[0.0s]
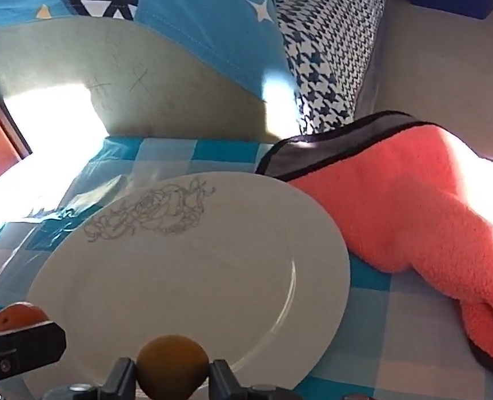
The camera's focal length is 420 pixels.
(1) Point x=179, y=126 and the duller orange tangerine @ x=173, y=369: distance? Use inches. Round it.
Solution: I'd say 11 inches.
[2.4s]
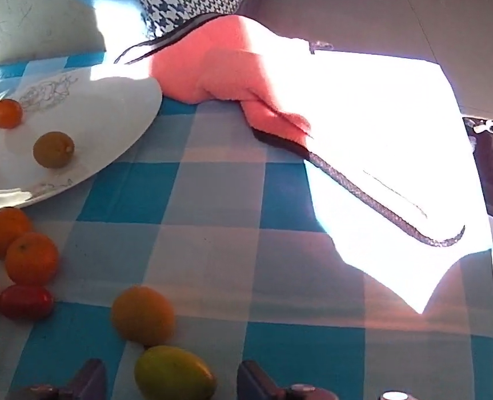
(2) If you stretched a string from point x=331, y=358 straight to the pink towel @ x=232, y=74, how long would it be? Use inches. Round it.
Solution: 8 inches or so.
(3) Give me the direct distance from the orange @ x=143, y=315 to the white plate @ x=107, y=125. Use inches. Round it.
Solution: Close to 7 inches.
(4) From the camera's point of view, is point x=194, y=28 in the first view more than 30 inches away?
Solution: no
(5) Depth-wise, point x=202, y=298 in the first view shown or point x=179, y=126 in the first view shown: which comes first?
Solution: That would be point x=202, y=298 in the first view shown.
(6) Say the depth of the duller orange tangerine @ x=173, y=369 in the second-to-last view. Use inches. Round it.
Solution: Estimated at 5 inches.
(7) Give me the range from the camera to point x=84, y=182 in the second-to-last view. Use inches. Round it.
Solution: I'd estimate 15 inches.
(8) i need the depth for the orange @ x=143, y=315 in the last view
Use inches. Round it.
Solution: Approximately 7 inches.
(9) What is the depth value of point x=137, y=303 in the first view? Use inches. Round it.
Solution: Point x=137, y=303 in the first view sits about 10 inches away.
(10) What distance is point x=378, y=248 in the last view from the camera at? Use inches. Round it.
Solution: Roughly 9 inches.
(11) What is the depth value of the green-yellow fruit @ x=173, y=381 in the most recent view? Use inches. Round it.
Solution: Estimated at 6 inches.
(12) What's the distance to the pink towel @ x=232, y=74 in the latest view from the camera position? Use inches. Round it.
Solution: The depth is 12 inches.
